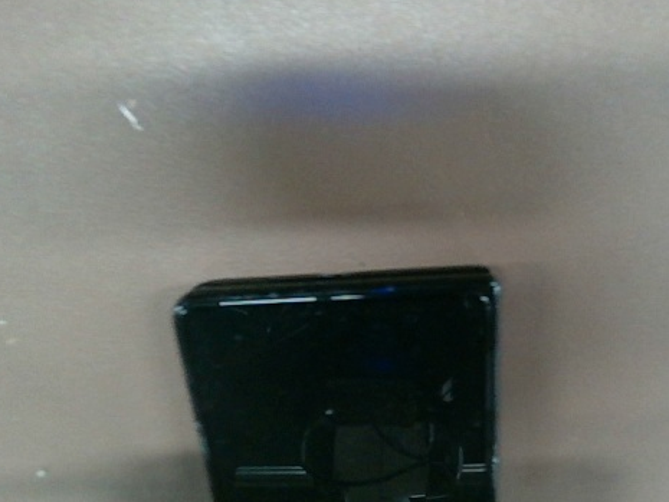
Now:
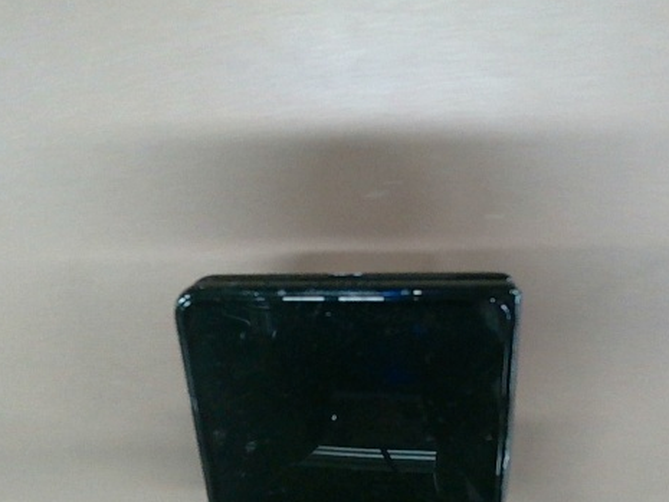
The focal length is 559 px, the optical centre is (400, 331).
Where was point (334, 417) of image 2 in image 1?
moved
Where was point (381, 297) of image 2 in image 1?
moved
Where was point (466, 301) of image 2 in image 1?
moved
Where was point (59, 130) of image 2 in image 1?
out of view
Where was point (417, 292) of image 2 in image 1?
moved
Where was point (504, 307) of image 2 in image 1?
moved
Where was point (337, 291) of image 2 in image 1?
moved
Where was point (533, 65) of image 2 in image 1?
out of view
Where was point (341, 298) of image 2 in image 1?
moved
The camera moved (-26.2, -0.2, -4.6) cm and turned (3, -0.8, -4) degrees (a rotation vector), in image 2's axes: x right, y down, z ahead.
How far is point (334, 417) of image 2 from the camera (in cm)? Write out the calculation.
In image 1: it moved, so can't triangulate
Depth ≈ 12.6 cm
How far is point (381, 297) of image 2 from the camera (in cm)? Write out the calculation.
In image 1: it moved, so can't triangulate
Depth ≈ 11.5 cm
